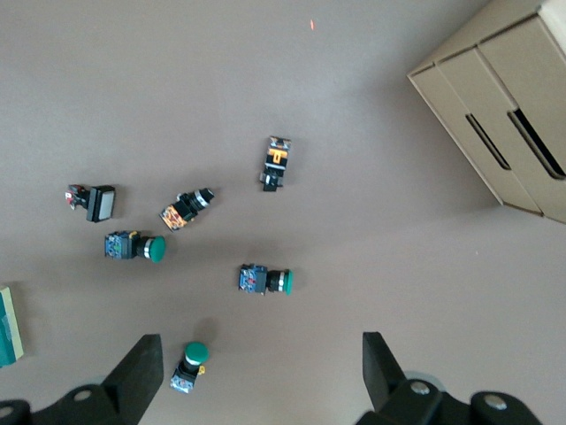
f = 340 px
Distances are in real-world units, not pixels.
- direct distance the spot at pixel (x=406, y=89)–the spot at pixel (x=65, y=382): 711 millimetres
- the spot at pixel (x=100, y=27) depth: 452 millimetres
- measured distance the spot at pixel (x=418, y=76) to the spot at pixel (x=423, y=383): 431 millimetres
